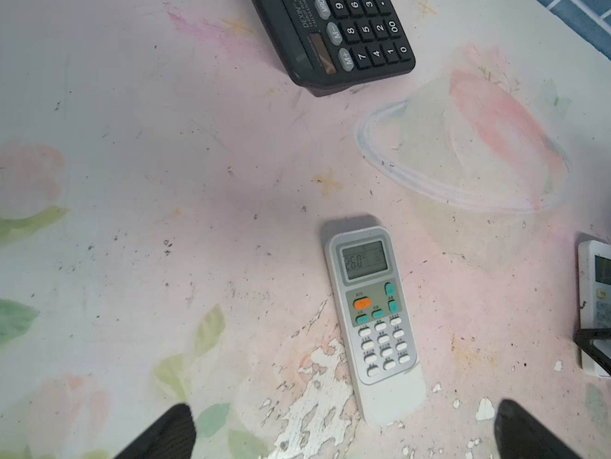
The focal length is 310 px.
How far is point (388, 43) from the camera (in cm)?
27.5
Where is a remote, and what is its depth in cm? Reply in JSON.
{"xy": [360, 258], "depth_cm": 23.7}
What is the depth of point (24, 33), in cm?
19.9
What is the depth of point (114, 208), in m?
0.201
